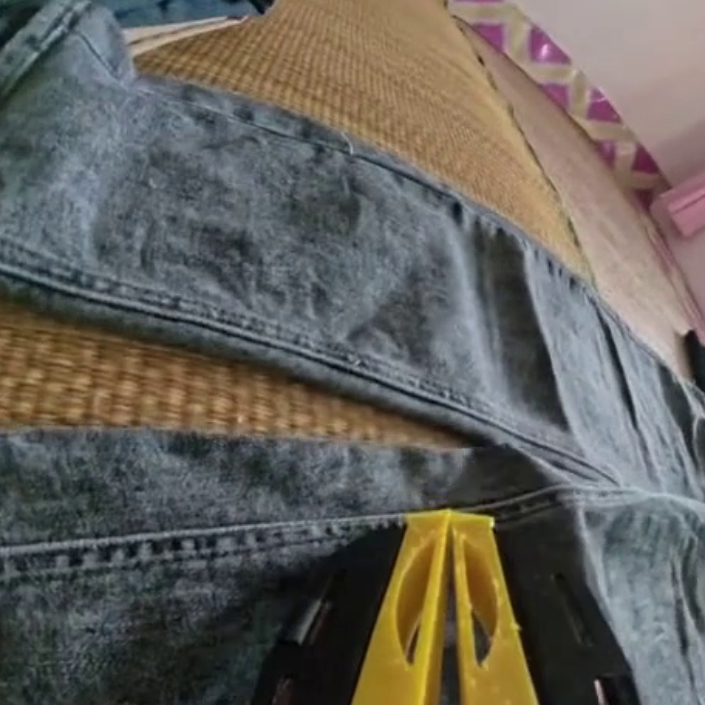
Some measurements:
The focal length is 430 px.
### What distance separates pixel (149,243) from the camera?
Approximately 0.16 metres.

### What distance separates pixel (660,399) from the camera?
Approximately 0.48 metres.

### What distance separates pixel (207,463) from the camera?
Approximately 0.13 metres.

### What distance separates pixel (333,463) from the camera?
Approximately 0.15 metres.

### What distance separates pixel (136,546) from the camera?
Approximately 0.11 metres.

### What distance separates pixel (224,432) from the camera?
Approximately 0.14 metres.

